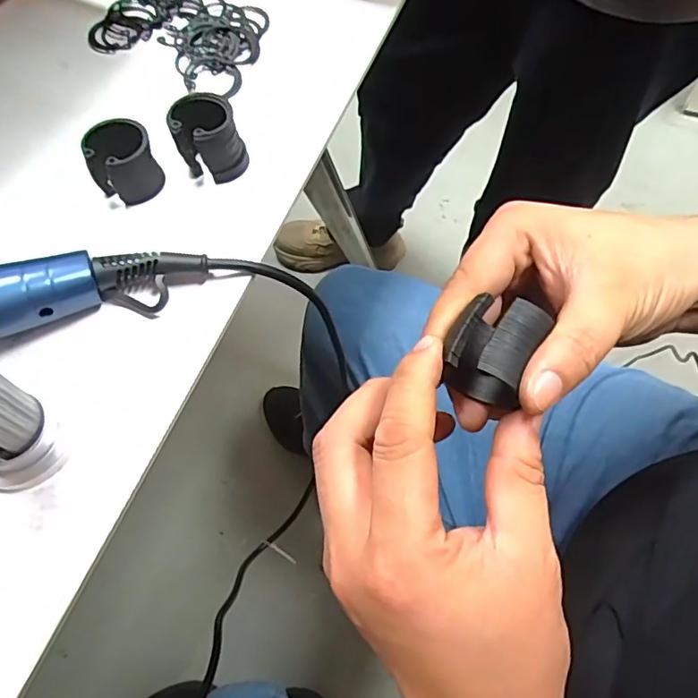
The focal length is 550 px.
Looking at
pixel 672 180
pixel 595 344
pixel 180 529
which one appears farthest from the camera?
pixel 672 180

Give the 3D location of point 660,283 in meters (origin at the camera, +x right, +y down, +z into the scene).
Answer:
(0.123, -0.026, 0.220)

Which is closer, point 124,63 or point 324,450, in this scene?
point 324,450

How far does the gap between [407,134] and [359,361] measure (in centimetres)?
47.3

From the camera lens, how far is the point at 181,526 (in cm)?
91.4

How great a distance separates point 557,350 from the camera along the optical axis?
0.202 m

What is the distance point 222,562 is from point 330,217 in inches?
22.99

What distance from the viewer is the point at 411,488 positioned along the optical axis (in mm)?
184

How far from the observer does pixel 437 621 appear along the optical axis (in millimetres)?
175

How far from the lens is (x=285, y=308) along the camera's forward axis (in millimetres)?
1012

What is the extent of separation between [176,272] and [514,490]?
0.200 meters

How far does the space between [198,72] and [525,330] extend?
0.303 meters

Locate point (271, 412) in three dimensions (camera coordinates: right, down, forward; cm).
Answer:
(-14.1, 11.7, 101.0)

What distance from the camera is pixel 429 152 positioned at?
85.2 centimetres

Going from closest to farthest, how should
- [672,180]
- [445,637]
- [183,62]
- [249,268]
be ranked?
[445,637]
[249,268]
[183,62]
[672,180]

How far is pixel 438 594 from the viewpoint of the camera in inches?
6.91

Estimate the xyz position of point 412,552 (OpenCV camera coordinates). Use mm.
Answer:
(20, 65, 178)

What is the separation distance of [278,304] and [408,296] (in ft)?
1.739

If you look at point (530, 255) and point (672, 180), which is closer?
point (530, 255)

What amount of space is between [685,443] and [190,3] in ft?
1.610

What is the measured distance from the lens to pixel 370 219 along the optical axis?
3.289 feet

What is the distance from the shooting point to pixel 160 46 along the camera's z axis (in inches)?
15.38

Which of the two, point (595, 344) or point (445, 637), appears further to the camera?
point (595, 344)
